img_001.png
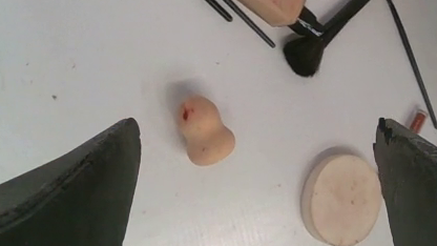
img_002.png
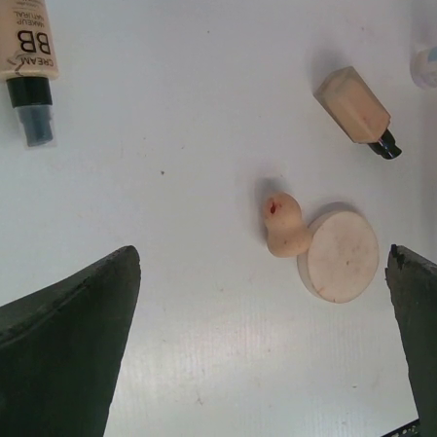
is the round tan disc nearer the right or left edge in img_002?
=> right
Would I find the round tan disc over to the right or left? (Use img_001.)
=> right
